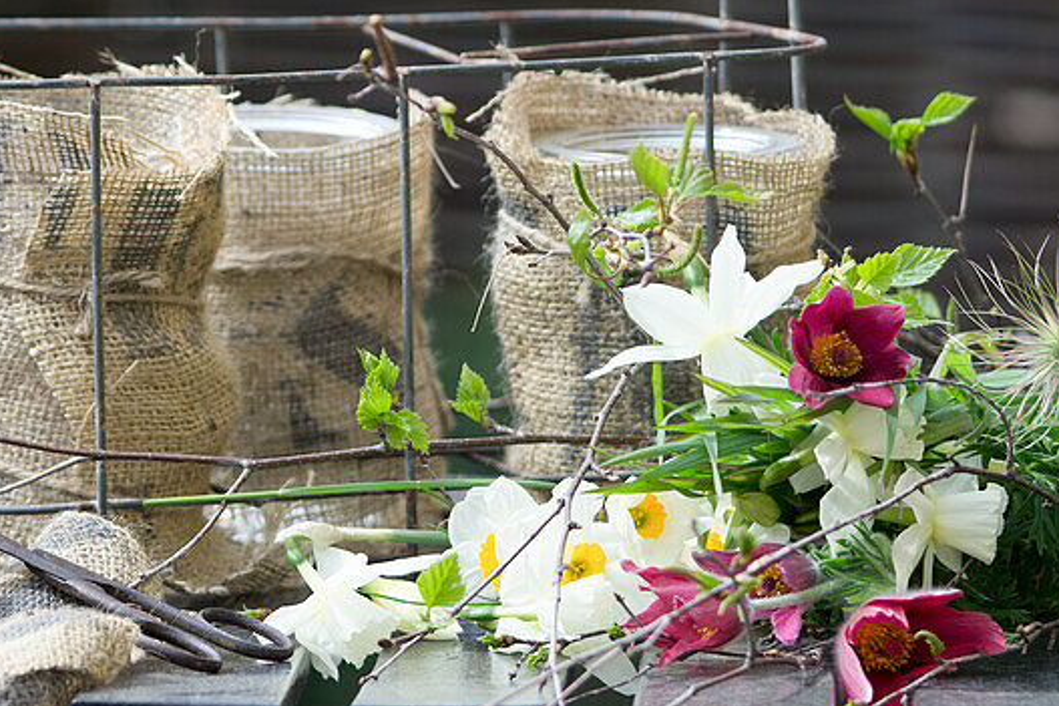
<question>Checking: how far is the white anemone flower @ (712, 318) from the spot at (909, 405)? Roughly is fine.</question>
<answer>56 millimeters</answer>
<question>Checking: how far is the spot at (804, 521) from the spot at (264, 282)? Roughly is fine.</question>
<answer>210 millimeters</answer>
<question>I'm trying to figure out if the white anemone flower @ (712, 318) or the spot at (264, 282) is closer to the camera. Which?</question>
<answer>The white anemone flower @ (712, 318)</answer>
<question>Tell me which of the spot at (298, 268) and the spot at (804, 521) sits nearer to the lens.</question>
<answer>The spot at (804, 521)</answer>
